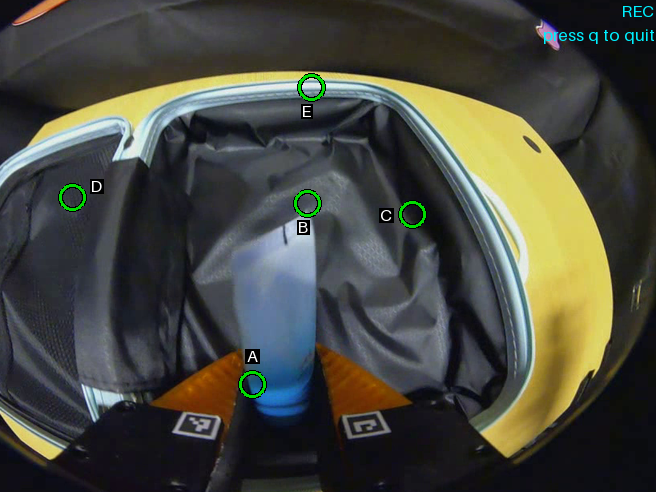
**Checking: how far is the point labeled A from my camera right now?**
About 10 centimetres.

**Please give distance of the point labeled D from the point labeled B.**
About 21 centimetres.

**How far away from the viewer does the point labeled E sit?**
About 19 centimetres.

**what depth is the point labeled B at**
About 21 centimetres.

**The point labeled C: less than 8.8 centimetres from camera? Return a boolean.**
False

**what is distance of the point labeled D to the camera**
About 13 centimetres.

